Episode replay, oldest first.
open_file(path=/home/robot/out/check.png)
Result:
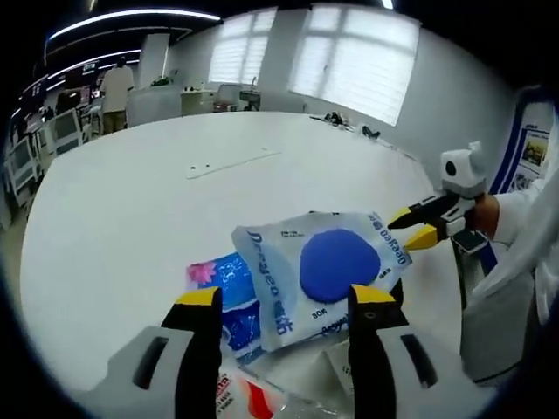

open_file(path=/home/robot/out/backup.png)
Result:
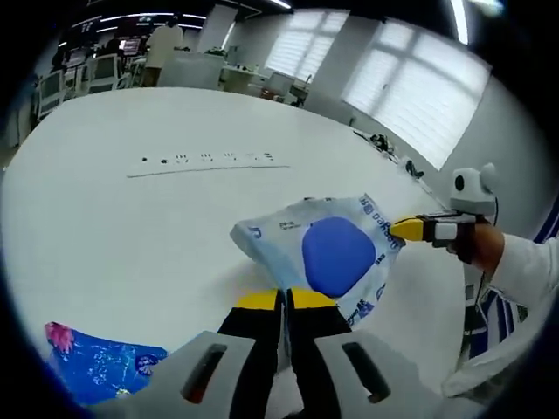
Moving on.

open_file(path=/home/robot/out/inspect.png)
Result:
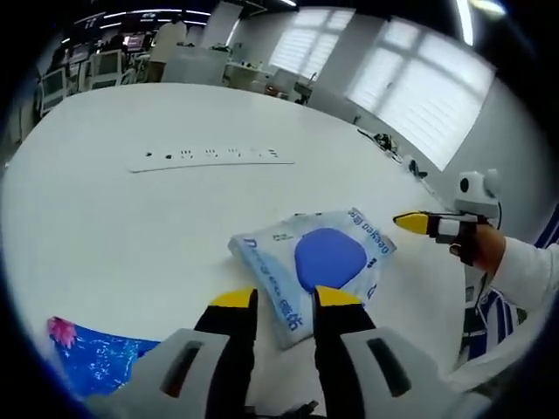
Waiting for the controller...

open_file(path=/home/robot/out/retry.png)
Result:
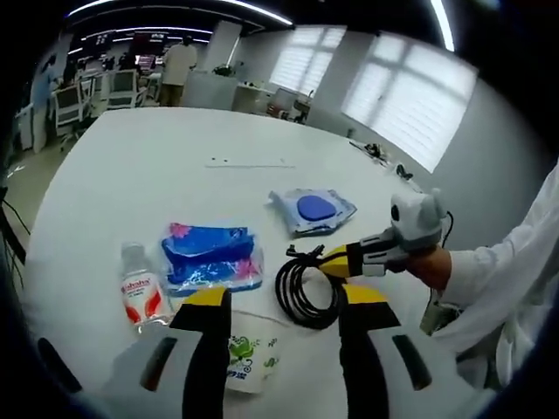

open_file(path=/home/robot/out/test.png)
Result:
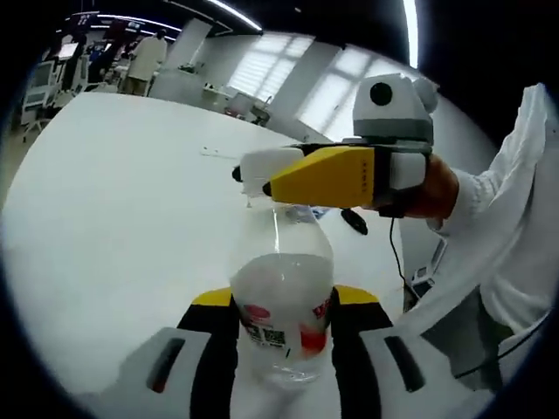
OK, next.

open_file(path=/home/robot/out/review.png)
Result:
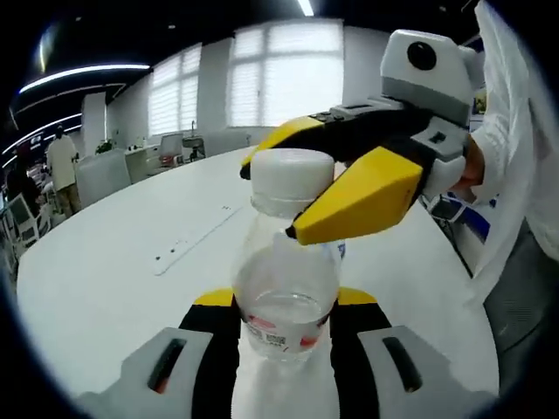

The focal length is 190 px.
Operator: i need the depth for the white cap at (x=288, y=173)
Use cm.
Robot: 5.9
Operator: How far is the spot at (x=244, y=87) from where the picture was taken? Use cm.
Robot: 227.0
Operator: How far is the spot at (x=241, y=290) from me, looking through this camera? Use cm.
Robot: 8.2
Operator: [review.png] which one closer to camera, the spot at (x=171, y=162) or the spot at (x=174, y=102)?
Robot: spot at (x=171, y=162)
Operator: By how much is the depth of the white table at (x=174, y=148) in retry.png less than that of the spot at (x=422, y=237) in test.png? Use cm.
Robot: 152.5
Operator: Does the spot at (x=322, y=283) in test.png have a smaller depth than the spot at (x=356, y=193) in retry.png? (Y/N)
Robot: Y
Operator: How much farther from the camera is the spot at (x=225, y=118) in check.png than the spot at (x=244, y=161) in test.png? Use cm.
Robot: 70.0
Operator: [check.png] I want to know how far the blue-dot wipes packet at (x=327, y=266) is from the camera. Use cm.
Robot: 16.9
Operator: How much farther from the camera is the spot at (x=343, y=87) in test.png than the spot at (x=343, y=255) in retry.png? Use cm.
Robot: 208.0
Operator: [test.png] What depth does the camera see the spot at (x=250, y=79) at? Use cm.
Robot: 330.5
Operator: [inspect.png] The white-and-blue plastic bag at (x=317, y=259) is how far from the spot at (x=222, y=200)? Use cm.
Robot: 13.1
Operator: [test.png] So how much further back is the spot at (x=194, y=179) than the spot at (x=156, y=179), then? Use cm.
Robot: 5.9
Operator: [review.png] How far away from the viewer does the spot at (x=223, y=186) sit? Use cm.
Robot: 60.5
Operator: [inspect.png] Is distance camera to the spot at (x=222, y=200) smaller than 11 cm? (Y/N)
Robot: N
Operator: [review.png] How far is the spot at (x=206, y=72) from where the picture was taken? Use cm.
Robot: 229.3
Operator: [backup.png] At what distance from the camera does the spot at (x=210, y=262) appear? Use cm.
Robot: 15.8
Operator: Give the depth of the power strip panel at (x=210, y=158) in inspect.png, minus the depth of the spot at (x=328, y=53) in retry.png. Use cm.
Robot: -219.8
